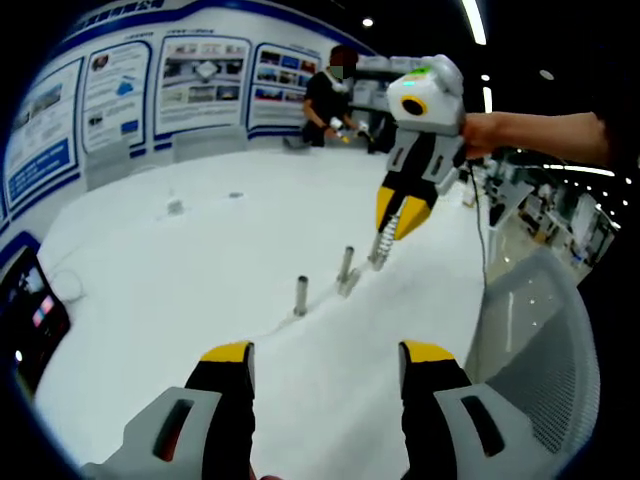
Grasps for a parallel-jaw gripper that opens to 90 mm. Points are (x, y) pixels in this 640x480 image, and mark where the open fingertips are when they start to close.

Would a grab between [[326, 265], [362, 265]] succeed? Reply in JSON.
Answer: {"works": true}

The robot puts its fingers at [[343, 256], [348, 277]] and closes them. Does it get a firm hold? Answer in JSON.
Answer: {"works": true}

